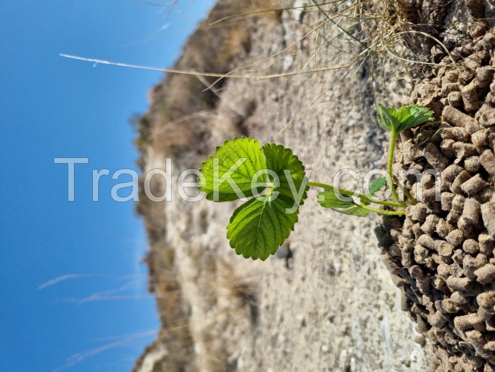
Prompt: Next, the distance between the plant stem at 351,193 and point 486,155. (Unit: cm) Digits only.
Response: 4.2

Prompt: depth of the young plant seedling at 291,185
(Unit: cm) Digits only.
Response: 17.0

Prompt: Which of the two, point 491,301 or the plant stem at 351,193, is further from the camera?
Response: plant stem at 351,193

